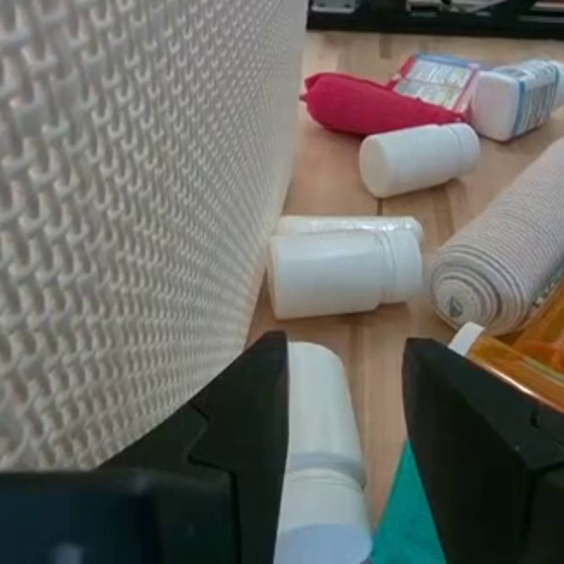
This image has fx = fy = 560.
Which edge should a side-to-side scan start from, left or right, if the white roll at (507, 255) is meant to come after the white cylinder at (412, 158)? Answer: Left
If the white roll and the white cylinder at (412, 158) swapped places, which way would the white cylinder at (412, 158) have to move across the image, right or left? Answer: Right
